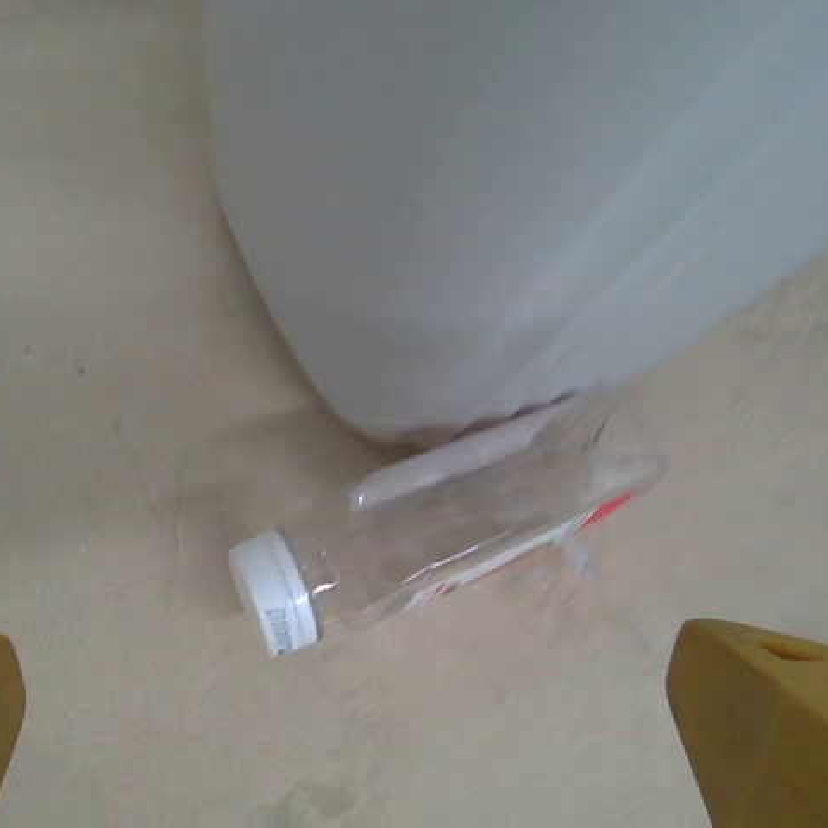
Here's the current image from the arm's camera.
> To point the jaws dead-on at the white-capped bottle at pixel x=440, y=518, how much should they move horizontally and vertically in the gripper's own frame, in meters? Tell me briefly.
The gripper should go 0.035m right and 0.060m down.
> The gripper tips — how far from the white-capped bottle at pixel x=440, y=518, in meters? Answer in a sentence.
Measured from the fingertips, the white-capped bottle at pixel x=440, y=518 is 0.138m away.
